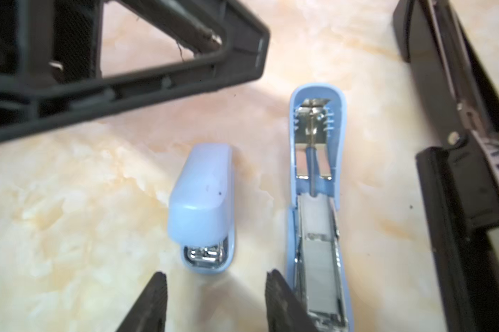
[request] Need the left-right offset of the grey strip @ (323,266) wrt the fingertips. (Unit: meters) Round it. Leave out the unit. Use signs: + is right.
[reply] 0.05
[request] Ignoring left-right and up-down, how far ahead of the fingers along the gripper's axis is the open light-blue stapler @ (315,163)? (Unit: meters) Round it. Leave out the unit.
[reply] 0.04
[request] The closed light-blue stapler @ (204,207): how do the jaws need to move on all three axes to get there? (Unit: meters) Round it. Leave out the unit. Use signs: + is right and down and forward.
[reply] [0.00, -0.03, 0.01]
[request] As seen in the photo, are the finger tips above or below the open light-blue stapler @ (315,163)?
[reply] below
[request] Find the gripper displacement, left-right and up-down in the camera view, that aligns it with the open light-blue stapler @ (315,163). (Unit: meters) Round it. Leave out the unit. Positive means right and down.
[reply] [0.05, -0.03]
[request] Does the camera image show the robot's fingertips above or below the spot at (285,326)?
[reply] above
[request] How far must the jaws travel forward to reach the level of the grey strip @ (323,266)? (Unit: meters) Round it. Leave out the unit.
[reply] 0.01
